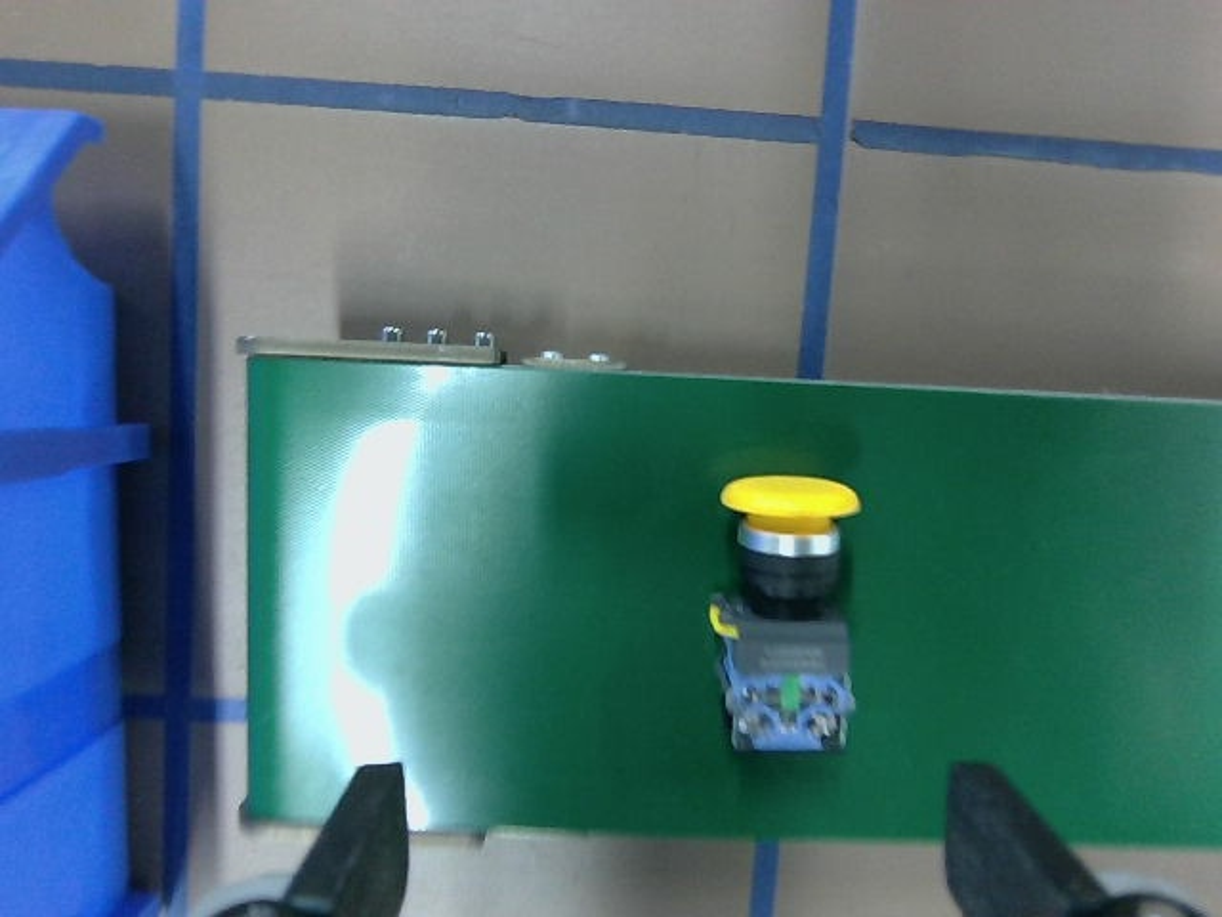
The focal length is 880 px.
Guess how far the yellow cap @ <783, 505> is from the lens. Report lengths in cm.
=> 26.9cm.
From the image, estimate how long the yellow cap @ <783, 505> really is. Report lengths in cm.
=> 4.2cm.
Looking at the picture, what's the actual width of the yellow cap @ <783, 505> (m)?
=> 0.018m.
